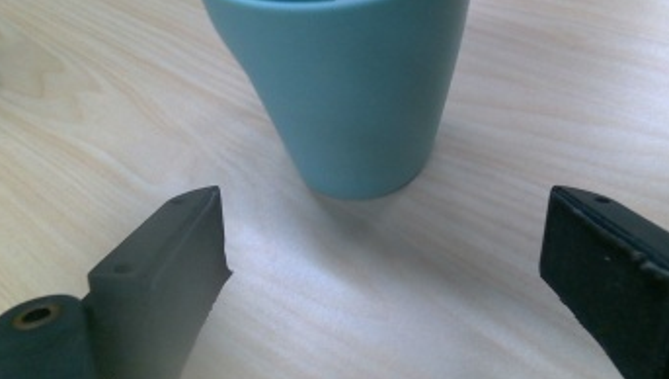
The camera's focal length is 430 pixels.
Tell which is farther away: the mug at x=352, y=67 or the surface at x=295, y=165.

The surface at x=295, y=165

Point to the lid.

I can't spot any lid.

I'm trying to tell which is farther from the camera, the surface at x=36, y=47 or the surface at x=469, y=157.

The surface at x=36, y=47

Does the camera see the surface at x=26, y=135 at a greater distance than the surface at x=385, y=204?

Yes

